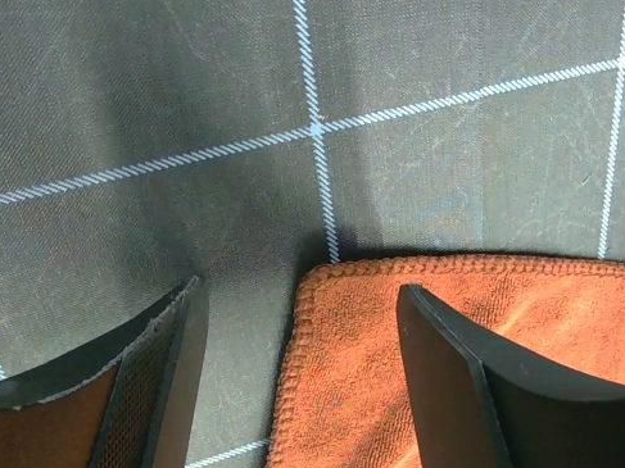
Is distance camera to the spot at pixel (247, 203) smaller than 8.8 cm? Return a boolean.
False
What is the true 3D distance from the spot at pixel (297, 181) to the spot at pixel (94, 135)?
5.6 cm
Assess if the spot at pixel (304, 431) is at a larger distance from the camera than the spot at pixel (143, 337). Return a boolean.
True
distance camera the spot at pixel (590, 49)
16.1 cm
